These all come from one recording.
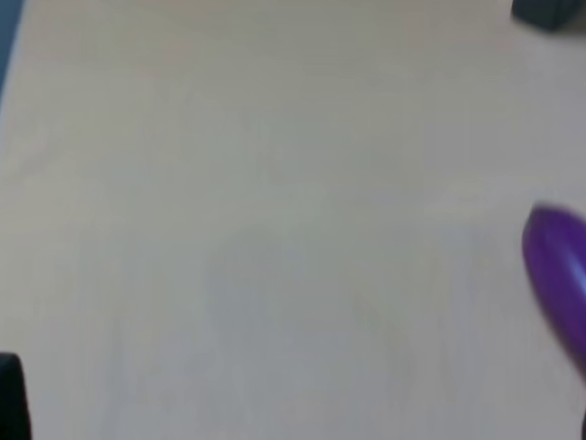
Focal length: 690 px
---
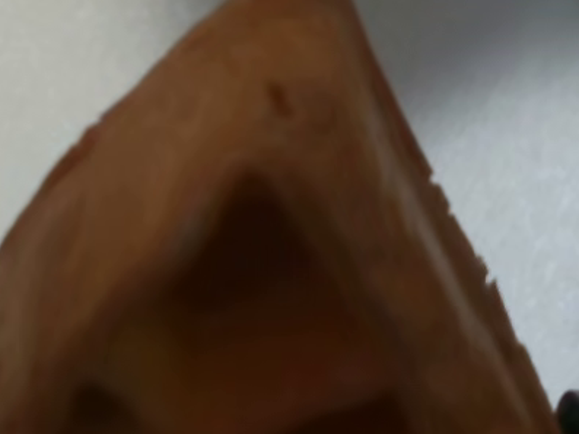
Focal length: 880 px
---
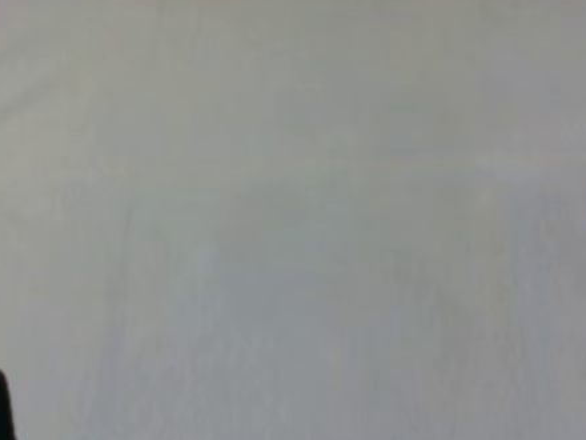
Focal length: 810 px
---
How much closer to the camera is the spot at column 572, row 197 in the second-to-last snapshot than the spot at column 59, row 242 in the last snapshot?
20.9 centimeters
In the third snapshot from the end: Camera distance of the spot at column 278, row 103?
48.6 centimeters
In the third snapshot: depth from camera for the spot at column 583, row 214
40.0 centimeters
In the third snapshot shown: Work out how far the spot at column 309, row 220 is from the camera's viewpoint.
40.9 centimeters
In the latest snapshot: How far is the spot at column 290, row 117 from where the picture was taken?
44.4 centimeters
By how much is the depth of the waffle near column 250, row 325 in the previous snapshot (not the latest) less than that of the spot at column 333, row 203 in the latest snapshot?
33.2 centimeters
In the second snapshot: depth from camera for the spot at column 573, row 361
22.0 centimeters
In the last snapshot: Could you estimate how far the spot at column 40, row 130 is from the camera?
45.1 centimeters
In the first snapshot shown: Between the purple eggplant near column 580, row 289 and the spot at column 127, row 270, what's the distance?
25.2 centimeters
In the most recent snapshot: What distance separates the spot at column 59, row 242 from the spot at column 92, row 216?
2.1 centimeters
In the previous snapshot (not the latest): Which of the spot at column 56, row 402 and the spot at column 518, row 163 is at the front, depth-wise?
The spot at column 56, row 402
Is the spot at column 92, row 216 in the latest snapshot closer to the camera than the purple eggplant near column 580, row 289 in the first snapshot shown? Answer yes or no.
No
